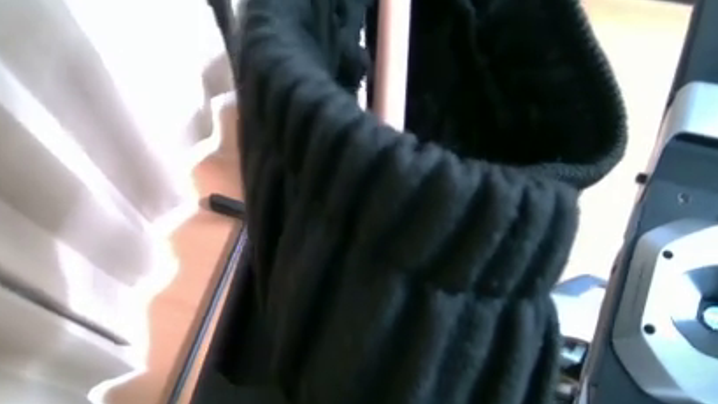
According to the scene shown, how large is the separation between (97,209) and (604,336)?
87.2 centimetres

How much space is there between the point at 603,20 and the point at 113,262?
1.529 meters

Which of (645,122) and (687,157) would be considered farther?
(645,122)

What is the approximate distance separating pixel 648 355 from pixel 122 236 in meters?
0.976

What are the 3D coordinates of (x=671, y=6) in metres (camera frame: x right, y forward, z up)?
(0.891, 1.820, 0.562)

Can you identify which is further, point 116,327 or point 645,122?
point 645,122

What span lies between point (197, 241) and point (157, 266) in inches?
5.96

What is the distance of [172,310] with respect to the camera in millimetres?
1373

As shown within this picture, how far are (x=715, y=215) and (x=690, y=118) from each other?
79 mm

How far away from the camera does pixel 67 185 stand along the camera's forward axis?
0.903m

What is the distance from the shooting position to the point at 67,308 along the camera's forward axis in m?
0.969

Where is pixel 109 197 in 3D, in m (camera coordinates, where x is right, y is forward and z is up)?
(-0.475, 1.031, 0.009)

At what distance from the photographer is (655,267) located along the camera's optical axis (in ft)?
1.529

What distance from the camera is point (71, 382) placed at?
104.4cm

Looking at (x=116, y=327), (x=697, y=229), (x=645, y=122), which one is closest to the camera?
(x=697, y=229)

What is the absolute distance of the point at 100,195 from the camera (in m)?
1.002

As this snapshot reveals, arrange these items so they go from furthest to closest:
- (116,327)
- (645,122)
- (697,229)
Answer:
(645,122) > (116,327) > (697,229)

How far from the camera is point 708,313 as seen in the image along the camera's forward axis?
18.02 inches

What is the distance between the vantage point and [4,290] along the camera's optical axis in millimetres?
797

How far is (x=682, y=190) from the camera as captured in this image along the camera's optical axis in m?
0.500

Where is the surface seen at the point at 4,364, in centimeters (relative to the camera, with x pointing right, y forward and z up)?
(-57.4, 83.1, -26.3)

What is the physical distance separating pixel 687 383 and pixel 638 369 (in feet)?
0.099
